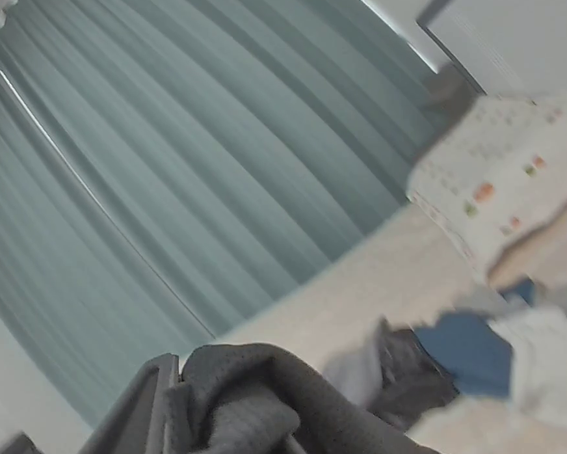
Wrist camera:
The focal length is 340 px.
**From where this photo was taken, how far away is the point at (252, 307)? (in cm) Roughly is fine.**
178

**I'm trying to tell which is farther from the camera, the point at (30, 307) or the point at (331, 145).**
point at (30, 307)

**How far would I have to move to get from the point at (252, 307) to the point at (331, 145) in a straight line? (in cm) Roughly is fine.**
90

